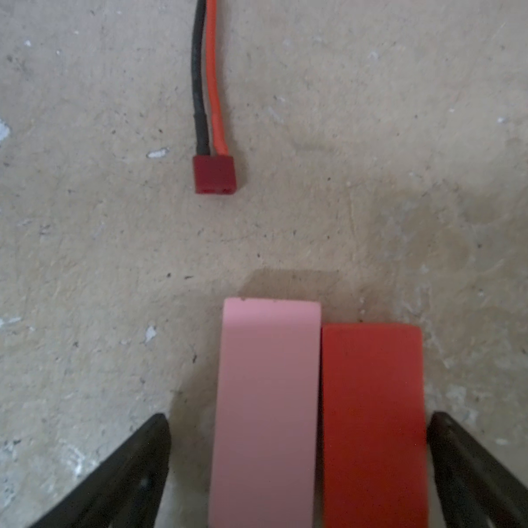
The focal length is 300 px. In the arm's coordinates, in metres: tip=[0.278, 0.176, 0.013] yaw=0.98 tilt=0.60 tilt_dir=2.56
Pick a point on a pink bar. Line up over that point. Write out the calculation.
Pink bar: at (269, 375)
Going straight down, the gripper lands at: (295, 432)
Gap right in the image ≈ -0.006 m
Gap up in the image ≈ 0.019 m
Image right, in the arm's axes = (cos(yaw), sin(yaw)) = (cos(0.98), sin(0.98)) = (0.557, 0.830)
Image up, in the arm's axes = (-sin(yaw), cos(yaw)) = (-0.830, 0.557)
Move = gap right × image right + gap up × image up = -0.006 × (0.557, 0.830) + 0.019 × (-0.830, 0.557) = (-0.019, 0.006) m
Goal = tip + move = (0.278, 0.176) + (-0.019, 0.006) = (0.259, 0.182) m
Length of the move = √((-0.019)² + 0.006²) = 0.01992 m
Lined up before the move (within 0.02 m)? 0.01992 < 0.02, so yes
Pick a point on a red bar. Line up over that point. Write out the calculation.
Red bar: at (374, 419)
Going straight down, the gripper lands at: (295, 432)
Gap right in the image ≈ 0.024 m
Gap up in the image ≈ 0.006 m
Image right, in the arm's axes = (cos(yaw), sin(yaw)) = (cos(0.98), sin(0.98)) = (0.557, 0.830)
Image up, in the arm's axes = (-sin(yaw), cos(yaw)) = (-0.830, 0.557)
Move = gap right × image right + gap up × image up = 0.024 × (0.557, 0.830) + 0.006 × (-0.830, 0.557) = (0.008, 0.023) m
Goal = tip + move = (0.278, 0.176) + (0.008, 0.023) = (0.286, 0.199) m
Length of the move = √(0.008² + 0.023²) = 0.024 m
Lined up before the move (within 0.02 m)? 0.024 ≥ 0.02, so no
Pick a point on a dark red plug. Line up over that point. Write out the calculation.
Dark red plug: at (213, 167)
Going straight down, the gripper lands at: (295, 432)
Gap right in the image ≈ -0.026 m
Gap up in the image ≈ 0.080 m
Image right, in the arm's axes = (cos(yaw), sin(yaw)) = (cos(0.98), sin(0.98)) = (0.557, 0.830)
Image up, in the arm's axes = (-sin(yaw), cos(yaw)) = (-0.830, 0.557)
Move = gap right × image right + gap up × image up = -0.026 × (0.557, 0.830) + 0.080 × (-0.830, 0.557) = (-0.081, 0.023) m
Goal = tip + move = (0.278, 0.176) + (-0.081, 0.023) = (0.197, 0.199) m
Length of the move = √((-0.081)² + 0.023²) = 0.084 m
Lined up before the move (within 0.02 m)? 0.084 ≥ 0.02, so no
